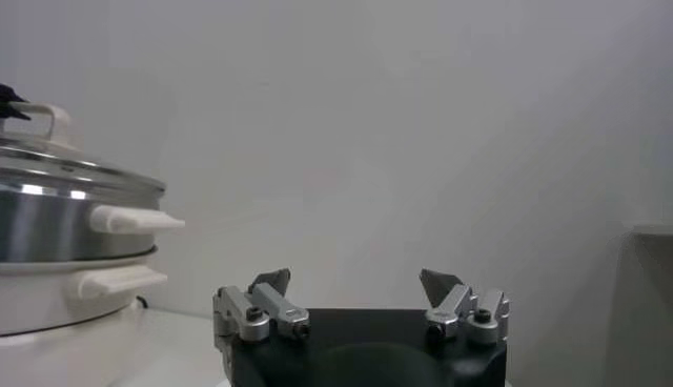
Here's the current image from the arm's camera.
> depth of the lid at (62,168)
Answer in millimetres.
285
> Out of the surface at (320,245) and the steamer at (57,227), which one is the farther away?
surface at (320,245)
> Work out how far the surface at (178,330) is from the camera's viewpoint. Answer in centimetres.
56.7
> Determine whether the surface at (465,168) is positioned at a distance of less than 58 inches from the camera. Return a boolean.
true
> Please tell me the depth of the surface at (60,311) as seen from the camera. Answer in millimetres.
293
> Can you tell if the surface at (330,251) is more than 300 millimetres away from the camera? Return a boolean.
true
